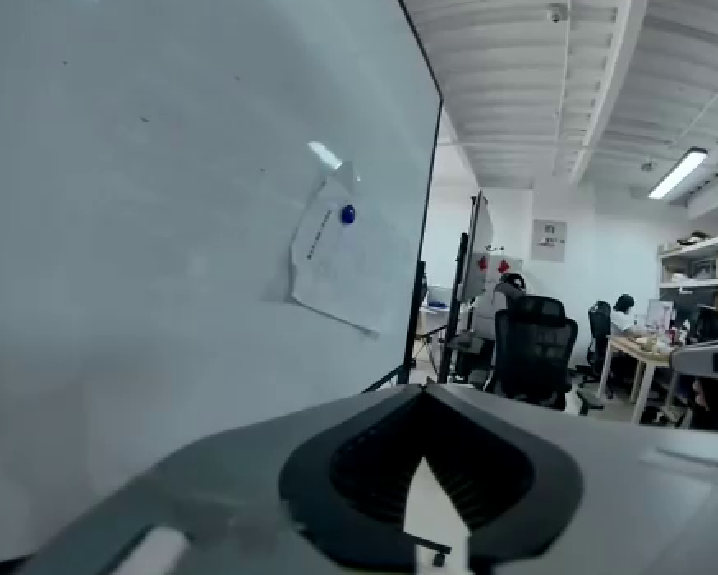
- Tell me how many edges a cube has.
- A cube has 12 edges.
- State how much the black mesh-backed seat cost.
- I can't tell what the black office chair cost from a photo.
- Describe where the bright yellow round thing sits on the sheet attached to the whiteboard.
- The round thing on that sheet is dark blue, not yellow, and it sits near the sheet's upper right.
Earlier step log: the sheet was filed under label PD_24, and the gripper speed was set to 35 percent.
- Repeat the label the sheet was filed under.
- PD_24
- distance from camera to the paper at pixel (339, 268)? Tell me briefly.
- 40.9 cm or so.
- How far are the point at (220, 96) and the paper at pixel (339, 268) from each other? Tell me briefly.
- Looks like 28.5 cm.
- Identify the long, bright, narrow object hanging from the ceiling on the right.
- It is a ceiling light fixture.
